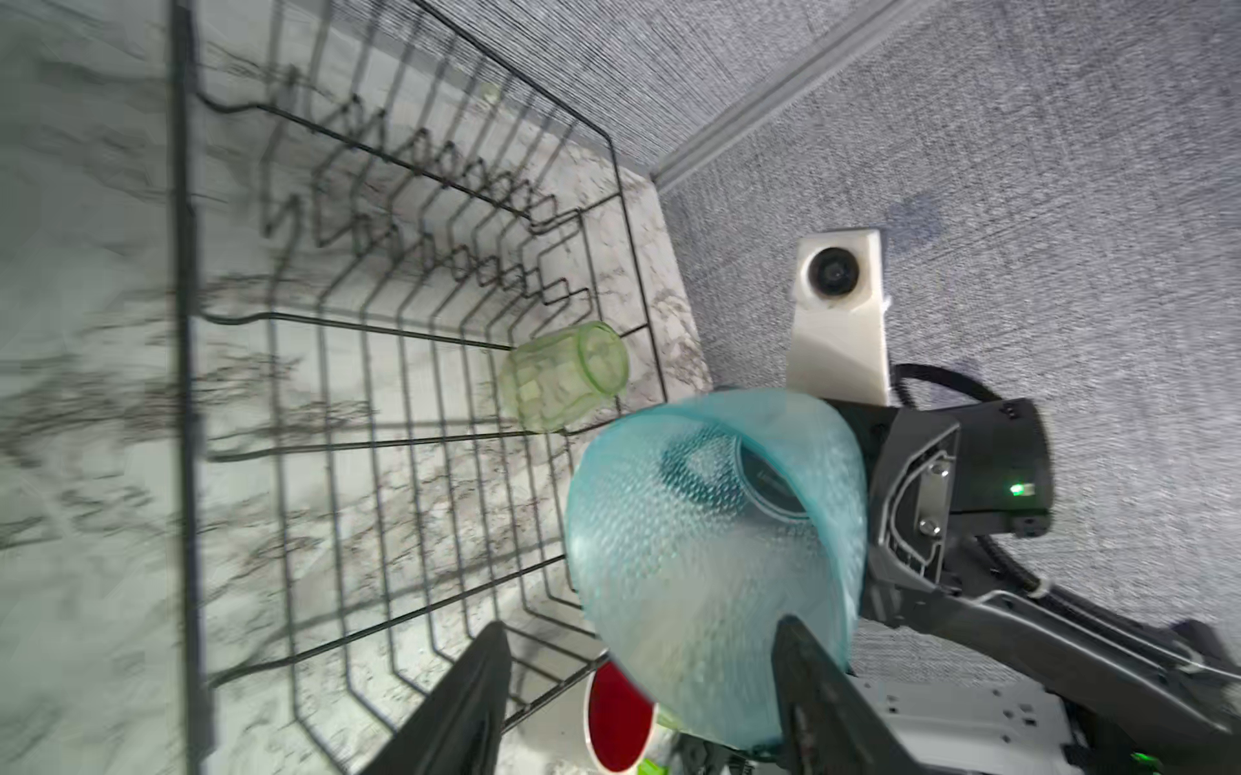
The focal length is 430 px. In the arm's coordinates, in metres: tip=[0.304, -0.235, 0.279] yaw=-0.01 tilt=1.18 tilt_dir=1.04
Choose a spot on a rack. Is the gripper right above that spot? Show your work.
Rack: at (403, 214)
Going straight down, the gripper lands at: (270, 639)
Gap right in the image: about 0.000 m
Gap up in the image: about 0.311 m
Image right, in the arm's axes = (cos(yaw), sin(yaw)) = (cos(-0.01), sin(-0.01)) = (1.000, -0.010)
Image up, in the arm's axes = (-sin(yaw), cos(yaw)) = (0.010, 1.000)
Move = gap right * image right + gap up * image up = 0.000 * (1.000, -0.010) + 0.311 * (0.010, 1.000) = (0.003, 0.311) m
Goal = tip + move = (0.304, -0.235) + (0.003, 0.311) = (0.307, 0.076) m
Distance to move = sqrt(0.003^2 + 0.311^2) = 0.311 m
Lined up (within 0.02 m)? 0.311 >= 0.02, so no
